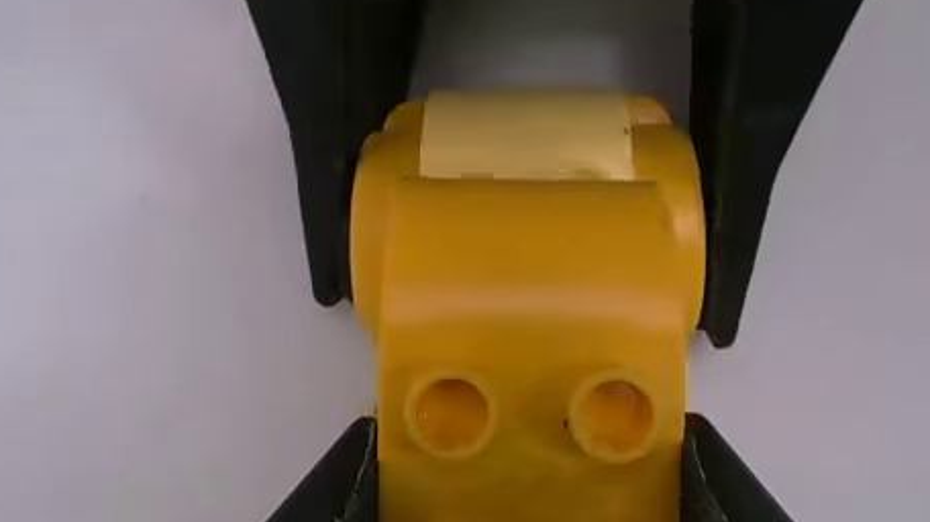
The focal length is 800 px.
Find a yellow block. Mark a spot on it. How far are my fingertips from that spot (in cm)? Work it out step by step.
Where the fingertips would meet: pixel (515, 464), depth ≈ 9.5 cm
Yellow block: pixel (531, 304), depth ≈ 8.5 cm
Forward = object depth - fingertip depth = 8.5 - 9.5 = -1.0 cm
Right of the fingertips ≈ 0.2 cm
Down from the fingertips ≈ -2.1 cm
Straight-line distance = sqrt(forward^2 + right^2 + down^2) = sqrt((-1.0)^2 + 0.2^2 + (-2.1)^2) = 2.3 cm
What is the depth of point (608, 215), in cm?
9.2
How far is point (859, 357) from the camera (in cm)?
15.2
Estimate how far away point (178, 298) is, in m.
0.154
